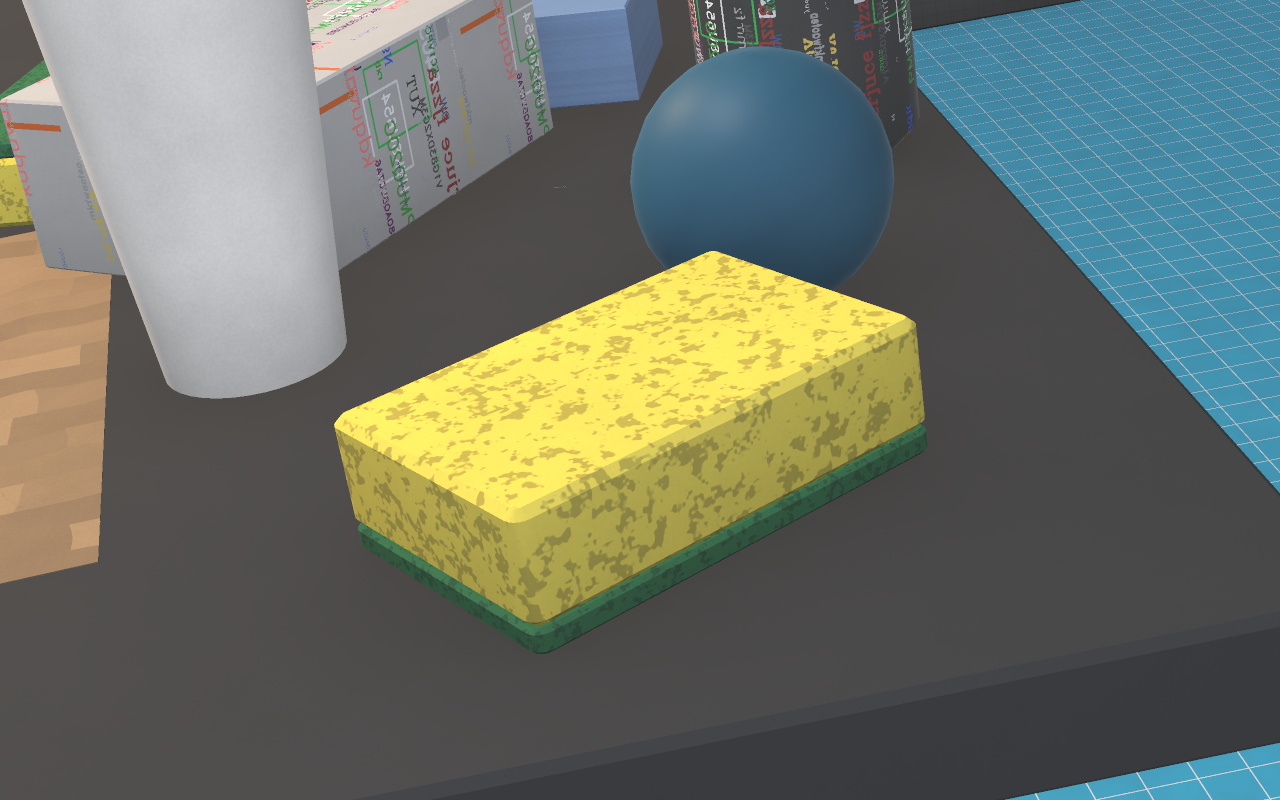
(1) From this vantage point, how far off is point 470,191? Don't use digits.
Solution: six hundred seventy millimetres
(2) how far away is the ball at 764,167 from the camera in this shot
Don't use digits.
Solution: five hundred fourteen millimetres
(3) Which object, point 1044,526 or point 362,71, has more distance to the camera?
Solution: point 362,71
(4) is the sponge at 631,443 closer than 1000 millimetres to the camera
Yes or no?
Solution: yes
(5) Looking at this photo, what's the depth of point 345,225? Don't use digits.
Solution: six hundred twenty-three millimetres
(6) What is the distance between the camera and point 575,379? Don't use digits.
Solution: four hundred fifty-nine millimetres
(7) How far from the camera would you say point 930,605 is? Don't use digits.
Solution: four hundred twenty millimetres
